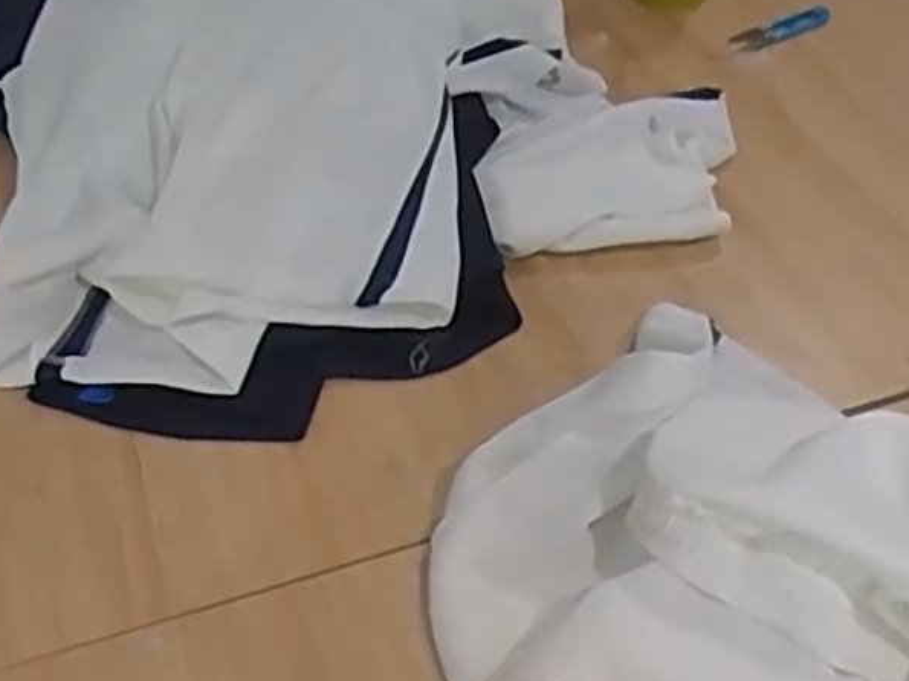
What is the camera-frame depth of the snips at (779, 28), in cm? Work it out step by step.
Opposite edges: (731, 47), (830, 11)
True size across the line of sight: about 11.1 cm
Apparent size = sqrt((830 - 731)^2 + (47 - 11)^2) = 105 px
Focal length: about 1040 px
Depth = focal length * true size / apparent size = 1040 * 11.1 / 105 = 109.9 cm
